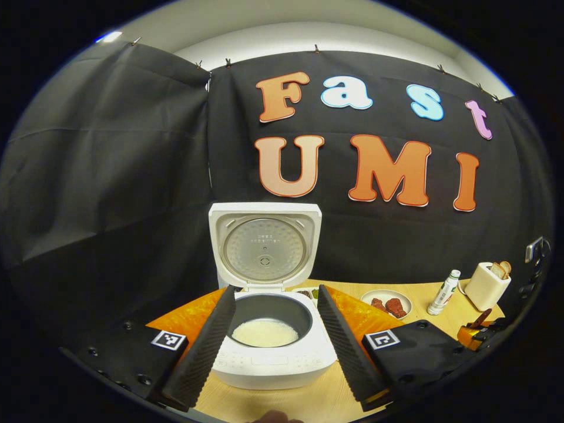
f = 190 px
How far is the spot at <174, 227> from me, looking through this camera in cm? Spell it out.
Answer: Seventy-four centimetres.
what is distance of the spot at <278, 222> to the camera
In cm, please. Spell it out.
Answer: Thirty-eight centimetres.
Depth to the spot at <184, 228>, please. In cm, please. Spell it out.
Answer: Eighty-one centimetres.
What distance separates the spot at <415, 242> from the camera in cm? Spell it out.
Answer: Sixty-five centimetres.
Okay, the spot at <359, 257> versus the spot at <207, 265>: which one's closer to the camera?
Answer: The spot at <359, 257>.
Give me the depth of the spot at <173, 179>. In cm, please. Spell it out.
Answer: Seventy-two centimetres.
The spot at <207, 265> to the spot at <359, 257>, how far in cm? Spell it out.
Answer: Eighty-two centimetres.
